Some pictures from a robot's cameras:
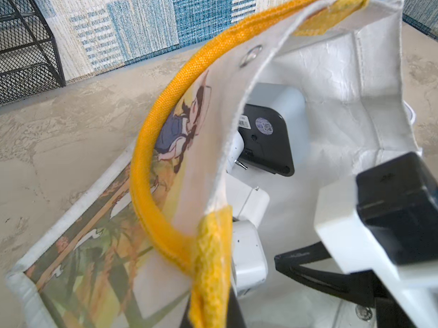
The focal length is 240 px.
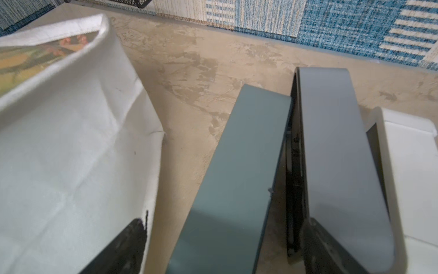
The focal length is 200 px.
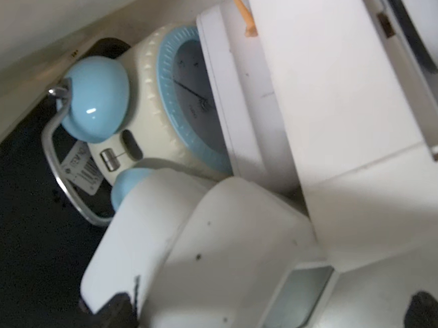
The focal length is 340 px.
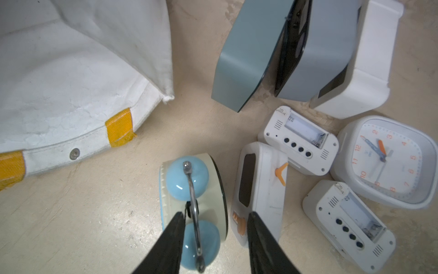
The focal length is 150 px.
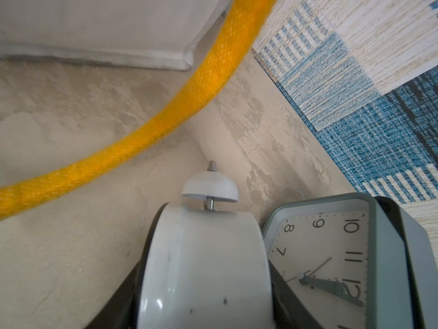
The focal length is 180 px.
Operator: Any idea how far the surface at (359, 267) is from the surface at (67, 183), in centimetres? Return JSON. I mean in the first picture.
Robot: {"answer_cm": 38.8}
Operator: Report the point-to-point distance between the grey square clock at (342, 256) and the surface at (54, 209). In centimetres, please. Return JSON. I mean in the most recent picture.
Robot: {"answer_cm": 19.8}
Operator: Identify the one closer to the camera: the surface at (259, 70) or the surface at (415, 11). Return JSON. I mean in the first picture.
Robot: {"answer": "surface at (259, 70)"}
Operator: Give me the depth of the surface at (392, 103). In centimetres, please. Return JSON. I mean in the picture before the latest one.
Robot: {"answer_cm": 23.5}
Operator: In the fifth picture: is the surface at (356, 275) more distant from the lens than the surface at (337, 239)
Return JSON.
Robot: {"answer": false}
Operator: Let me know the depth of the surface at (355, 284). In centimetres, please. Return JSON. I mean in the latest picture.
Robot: {"answer_cm": 12.1}
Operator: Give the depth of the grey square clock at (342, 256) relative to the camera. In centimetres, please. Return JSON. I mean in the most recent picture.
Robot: {"answer_cm": 13.9}
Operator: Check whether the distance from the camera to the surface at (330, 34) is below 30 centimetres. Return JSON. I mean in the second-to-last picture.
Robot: {"answer": true}
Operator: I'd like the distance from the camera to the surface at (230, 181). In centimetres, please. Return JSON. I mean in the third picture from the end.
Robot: {"answer_cm": 11.1}
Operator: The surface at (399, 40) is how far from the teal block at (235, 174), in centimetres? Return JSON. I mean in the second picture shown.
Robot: {"answer_cm": 39.0}
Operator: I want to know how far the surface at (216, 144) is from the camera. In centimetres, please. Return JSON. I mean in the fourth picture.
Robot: {"answer_cm": 22.0}
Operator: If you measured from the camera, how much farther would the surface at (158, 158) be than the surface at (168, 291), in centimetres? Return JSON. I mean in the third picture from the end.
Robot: {"answer_cm": 5.1}
